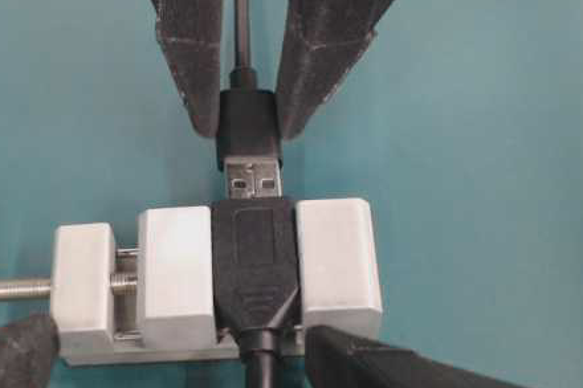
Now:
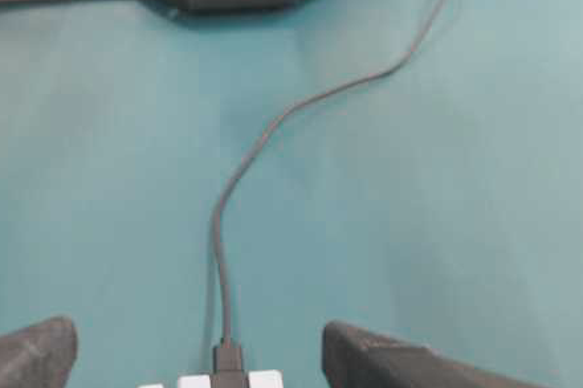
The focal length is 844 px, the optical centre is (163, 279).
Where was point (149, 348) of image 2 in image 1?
[92, 126]
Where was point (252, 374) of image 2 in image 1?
[305, 205]
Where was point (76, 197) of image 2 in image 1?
out of view
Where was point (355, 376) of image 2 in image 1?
on the gripper
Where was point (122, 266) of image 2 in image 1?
out of view
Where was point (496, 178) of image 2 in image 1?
out of view
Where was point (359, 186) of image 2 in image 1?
out of view
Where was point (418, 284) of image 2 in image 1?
out of view
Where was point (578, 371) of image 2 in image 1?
out of view
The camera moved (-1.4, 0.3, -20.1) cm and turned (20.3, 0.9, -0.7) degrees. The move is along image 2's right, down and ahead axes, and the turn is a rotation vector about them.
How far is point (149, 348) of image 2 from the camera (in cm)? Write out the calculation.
Match in image 1: (92, 126)
Lens distortion: small
With the camera's turn undone = (92, 126) rotated by (-20.3, -0.9, 0.7) degrees = (79, 427)
Shift in y = 427 - 348 = 79 px
Pixels from centre = 427 - 279 = 148 px
Depth = (focal length * move down - pixels from centre * move ahead) / shift = (844 * 0.3 - 148 * (-20.1)) / 79 = (253.2 - (-2974.8)) / 79 = 3228 / 79 = 40.9 cm
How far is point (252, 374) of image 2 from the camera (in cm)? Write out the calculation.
Match in image 1: (305, 205)
Lens distortion: small
With the camera's turn undone = (305, 205) rotated by (-20.3, -0.9, 0.7) degrees = (295, 511)
Shift in y = 511 - 374 = 137 px
Pixels from centre = 511 - 279 = 232 px
Depth = (focal length * move down - pixels from centre * move ahead) / shift = (844 * 0.3 - 232 * (-20.1)) / 137 = (253.2 - (-4663.2)) / 137 = 4916.4 / 137 = 35.9 cm
